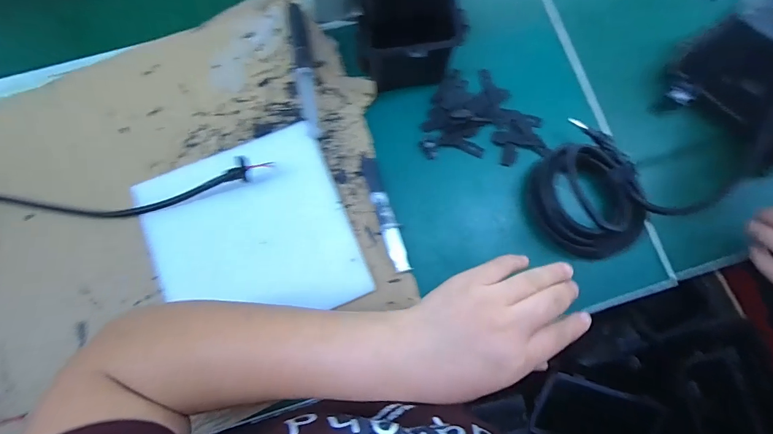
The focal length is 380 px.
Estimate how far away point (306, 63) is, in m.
0.427
